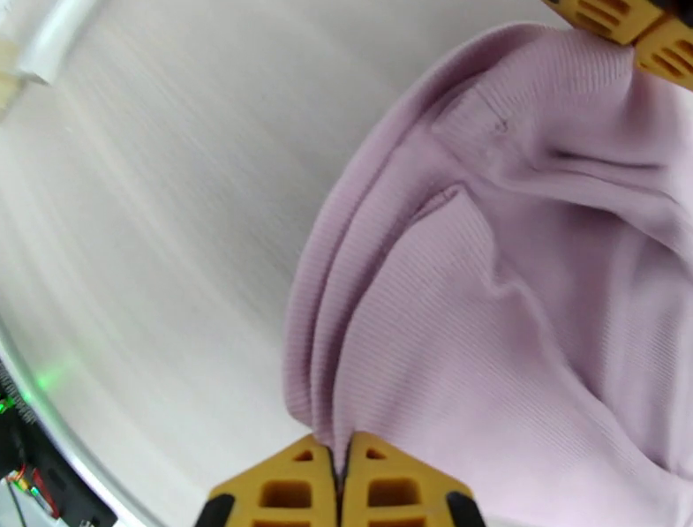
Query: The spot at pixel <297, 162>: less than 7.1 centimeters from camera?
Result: Nope
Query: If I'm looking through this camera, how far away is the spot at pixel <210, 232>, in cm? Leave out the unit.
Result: 12.6
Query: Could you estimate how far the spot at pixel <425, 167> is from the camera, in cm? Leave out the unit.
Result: 9.9
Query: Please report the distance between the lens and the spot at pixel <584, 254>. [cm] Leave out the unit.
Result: 10.8
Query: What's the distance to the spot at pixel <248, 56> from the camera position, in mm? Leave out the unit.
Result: 119
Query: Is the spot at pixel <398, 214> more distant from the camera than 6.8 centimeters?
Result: Yep
